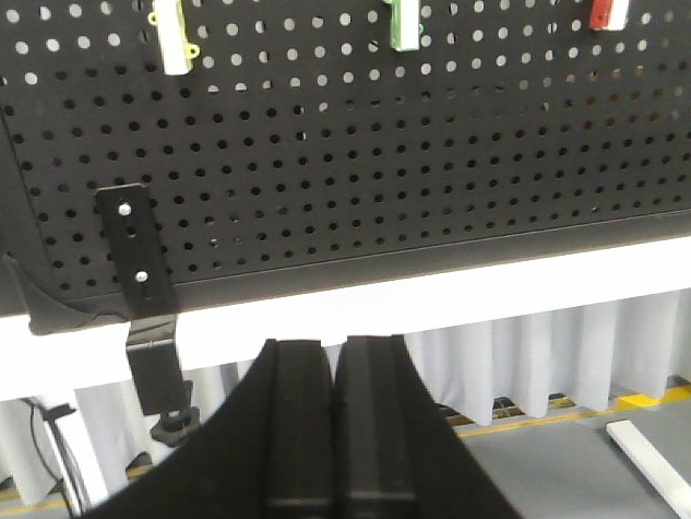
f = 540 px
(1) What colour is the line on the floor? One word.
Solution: Yellow
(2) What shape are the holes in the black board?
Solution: Small and round
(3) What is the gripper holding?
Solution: The gripper isn't holding anything.
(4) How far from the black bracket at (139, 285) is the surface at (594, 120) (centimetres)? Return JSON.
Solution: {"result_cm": 32.3}
